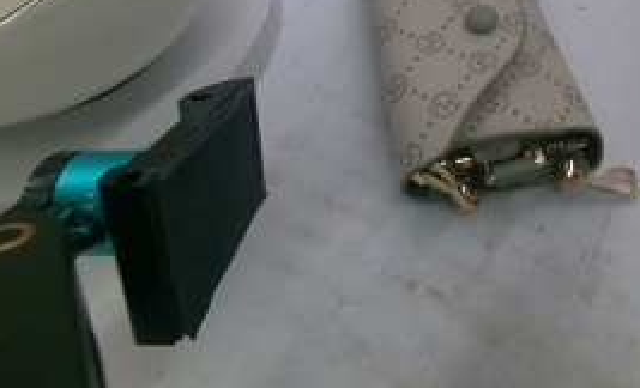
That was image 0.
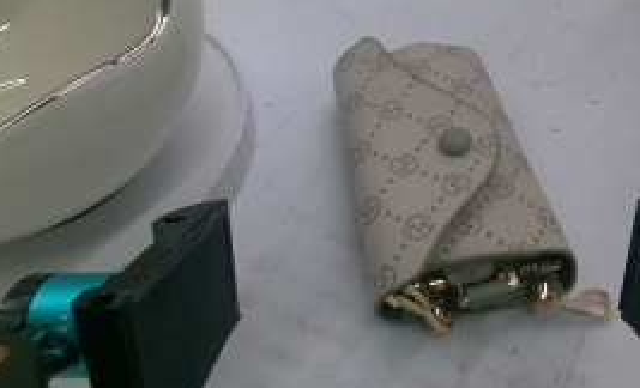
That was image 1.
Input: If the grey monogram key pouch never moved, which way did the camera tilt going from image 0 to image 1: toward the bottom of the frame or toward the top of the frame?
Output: toward the top of the frame
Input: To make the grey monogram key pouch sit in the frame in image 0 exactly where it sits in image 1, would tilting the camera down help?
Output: no
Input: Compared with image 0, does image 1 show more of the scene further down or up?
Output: up
